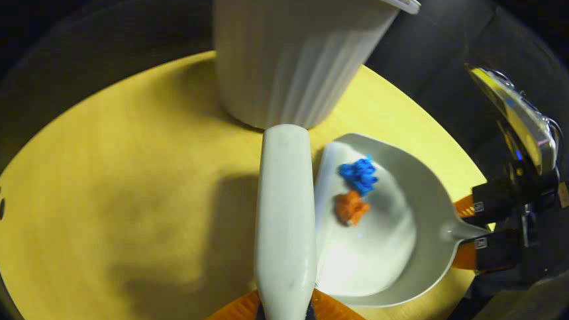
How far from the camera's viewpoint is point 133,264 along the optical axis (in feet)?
0.52

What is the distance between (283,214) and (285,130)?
2.90 inches

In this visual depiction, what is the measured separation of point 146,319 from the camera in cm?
12.2

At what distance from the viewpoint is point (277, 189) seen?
12.7 centimetres

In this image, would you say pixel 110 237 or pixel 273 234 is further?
pixel 110 237

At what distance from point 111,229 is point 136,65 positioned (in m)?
0.35

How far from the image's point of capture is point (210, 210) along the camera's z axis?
20.9 cm

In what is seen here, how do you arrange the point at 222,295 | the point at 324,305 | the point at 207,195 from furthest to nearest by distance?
the point at 207,195, the point at 222,295, the point at 324,305

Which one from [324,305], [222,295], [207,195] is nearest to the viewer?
[324,305]

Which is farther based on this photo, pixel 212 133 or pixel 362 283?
pixel 212 133

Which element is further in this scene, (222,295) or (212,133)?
(212,133)

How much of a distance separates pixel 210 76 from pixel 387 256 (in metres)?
0.41

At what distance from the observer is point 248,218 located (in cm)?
21.1

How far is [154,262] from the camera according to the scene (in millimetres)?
165

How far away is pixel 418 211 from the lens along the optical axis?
0.742 feet

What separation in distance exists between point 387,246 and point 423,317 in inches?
4.76

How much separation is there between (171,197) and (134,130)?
14.3 centimetres

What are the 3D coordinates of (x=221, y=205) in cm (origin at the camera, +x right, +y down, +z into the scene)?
(-6.8, 5.4, 21.4)

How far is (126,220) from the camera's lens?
0.602ft

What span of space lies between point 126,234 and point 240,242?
135 mm

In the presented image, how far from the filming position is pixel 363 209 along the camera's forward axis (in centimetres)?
21.3

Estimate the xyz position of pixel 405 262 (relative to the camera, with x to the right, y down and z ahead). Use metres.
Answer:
(0.143, 0.127, 0.190)

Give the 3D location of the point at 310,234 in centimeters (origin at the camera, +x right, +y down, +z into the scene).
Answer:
(1.5, 4.8, 11.3)
